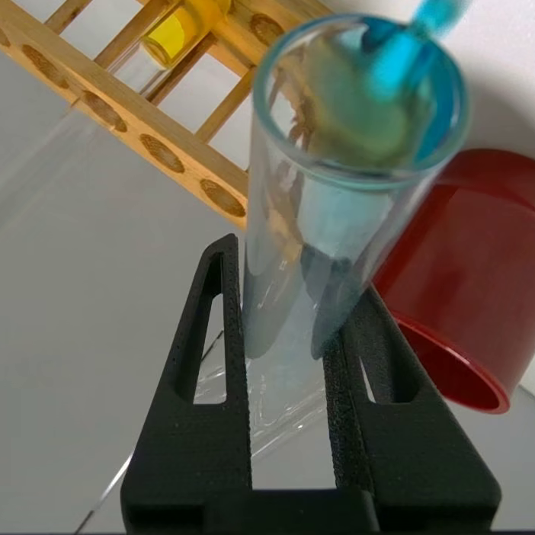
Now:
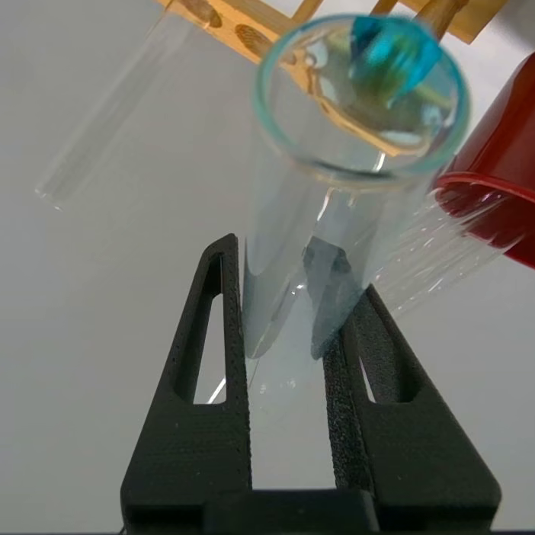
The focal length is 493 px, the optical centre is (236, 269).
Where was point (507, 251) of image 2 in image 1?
hidden
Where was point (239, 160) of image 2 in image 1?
[144, 249]
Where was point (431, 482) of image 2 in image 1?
on the gripper
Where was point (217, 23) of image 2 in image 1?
[122, 128]
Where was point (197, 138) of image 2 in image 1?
[102, 223]
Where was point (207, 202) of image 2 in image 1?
[108, 289]
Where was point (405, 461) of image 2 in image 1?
on the gripper
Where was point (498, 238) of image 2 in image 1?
hidden
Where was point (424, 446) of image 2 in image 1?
on the gripper
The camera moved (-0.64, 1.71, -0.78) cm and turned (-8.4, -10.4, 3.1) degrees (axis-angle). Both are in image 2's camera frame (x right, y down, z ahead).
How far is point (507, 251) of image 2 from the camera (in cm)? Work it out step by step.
Same point in image 1: hidden, so can't triangulate
Estimated depth ≈ 23.9 cm
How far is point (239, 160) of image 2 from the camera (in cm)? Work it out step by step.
Same point in image 1: (144, 249)
Lens distortion: small
With the camera's turn undone = (144, 249) rotated by (8.4, 10.4, -3.1) degrees = (231, 179)
Disparity in y = 179 - 160 = 19 px
Pixels from centre = 179 - 269 = -90 px
Depth = (focal length × move down - pixels from centre × move ahead) / disparity = (493 × 1.71 - (-90) × (-0.78)) / 19 = (843.03 - 70.2) / 19 = 772.83 / 19 = 40.7 cm
